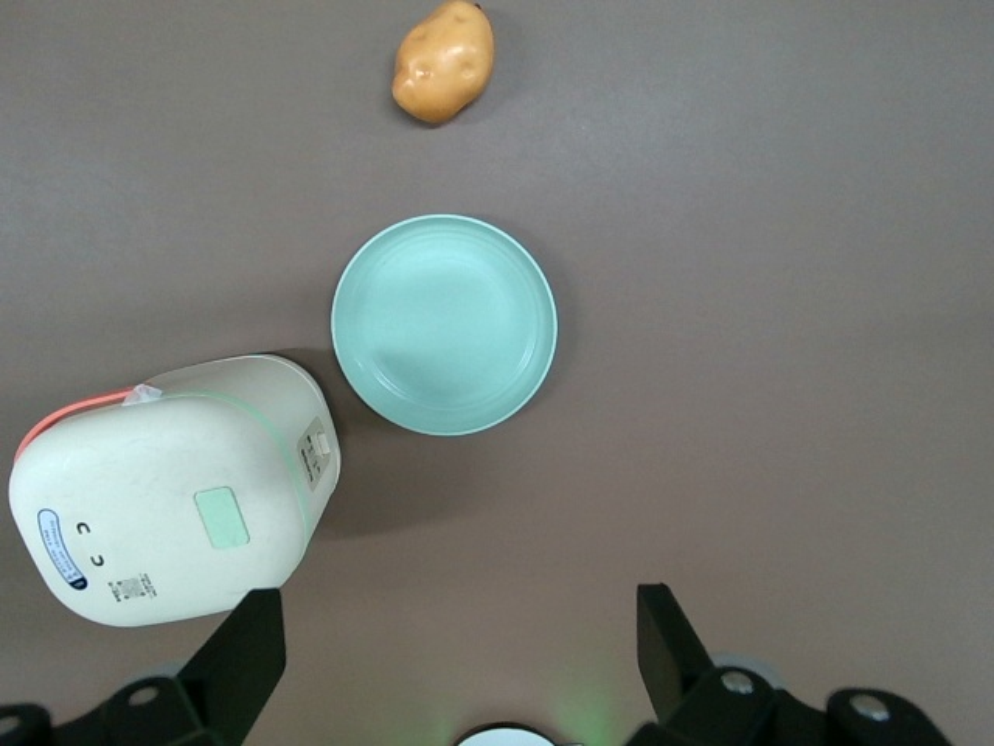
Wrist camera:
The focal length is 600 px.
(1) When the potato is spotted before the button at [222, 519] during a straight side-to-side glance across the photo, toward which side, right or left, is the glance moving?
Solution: left
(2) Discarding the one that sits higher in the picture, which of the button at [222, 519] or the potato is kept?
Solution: the button
